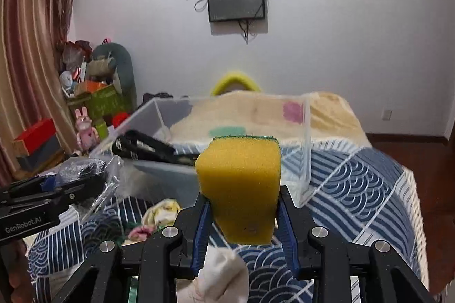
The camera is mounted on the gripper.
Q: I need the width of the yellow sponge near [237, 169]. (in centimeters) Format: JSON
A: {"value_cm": 3.7}
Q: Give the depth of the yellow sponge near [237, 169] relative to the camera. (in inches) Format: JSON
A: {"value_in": 3.7}
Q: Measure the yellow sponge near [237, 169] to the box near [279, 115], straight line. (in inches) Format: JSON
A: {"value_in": 26.9}
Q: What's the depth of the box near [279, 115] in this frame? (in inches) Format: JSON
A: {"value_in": 29.8}
